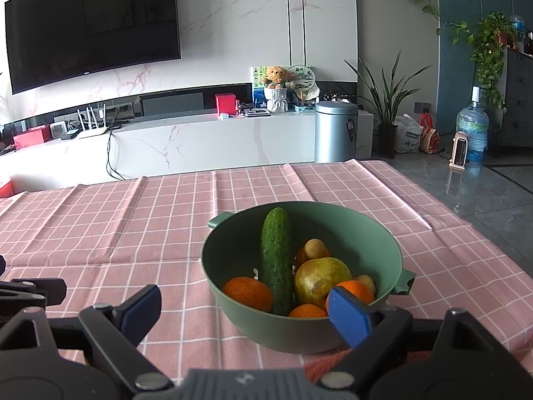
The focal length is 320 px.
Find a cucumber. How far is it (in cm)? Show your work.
Location: (275, 257)
Endpoints: (260, 261), (293, 261)
Span in the image = 293 - 260 = 33 px
Physical span: about 3.6 cm
Distance = focal length * physical span / span in the image = 320 * 3.6 / 33 = 34.9 cm
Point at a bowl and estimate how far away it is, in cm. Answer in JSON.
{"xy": [250, 322], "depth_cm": 24.4}
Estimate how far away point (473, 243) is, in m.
0.410
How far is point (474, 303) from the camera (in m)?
0.301
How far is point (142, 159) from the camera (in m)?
1.836
